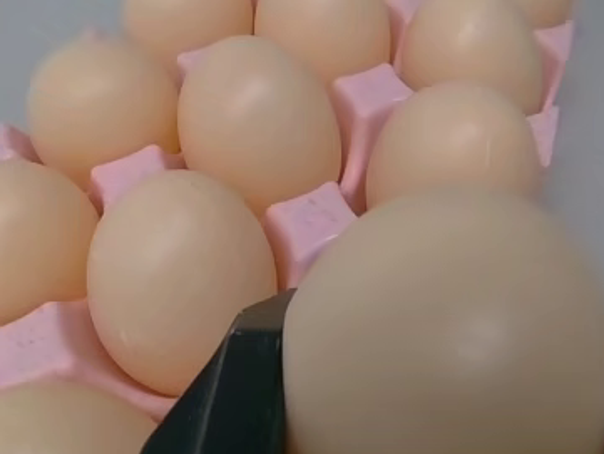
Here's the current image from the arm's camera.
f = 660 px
[request] Pixel x=375, y=421 or pixel x=415, y=25, which one's closer?
[reply] pixel x=375, y=421
[request] Need to know if pixel x=0, y=215 is further from the camera than pixel x=348, y=382. Yes or no?
[reply] yes
[request] How far does the camera sit from pixel x=235, y=337?
[reply] 77 mm
[request] Find which of pixel x=57, y=121 and the smooth pale orange egg at x=444, y=397 lies farther from the camera.
[reply] pixel x=57, y=121
